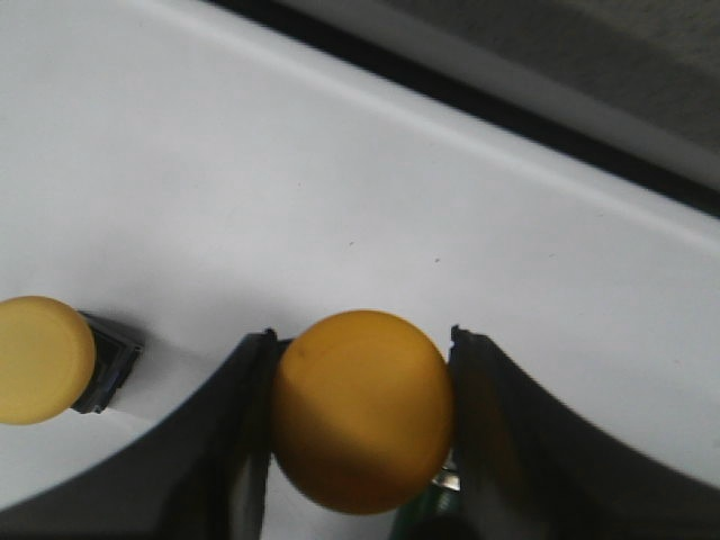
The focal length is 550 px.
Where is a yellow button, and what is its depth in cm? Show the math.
Position in the image: (46, 338)
Edges: (47, 298), (47, 417)
Span in pixels = 417 - 298 = 119 px
Real span ~ 3.5 cm
Distance from the camera = focal length * real span / span in pixels = 550 * 3.5 / 119 = 16.2 cm
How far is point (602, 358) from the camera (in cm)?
28.0
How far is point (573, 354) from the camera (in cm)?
27.8
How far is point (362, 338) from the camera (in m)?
0.11
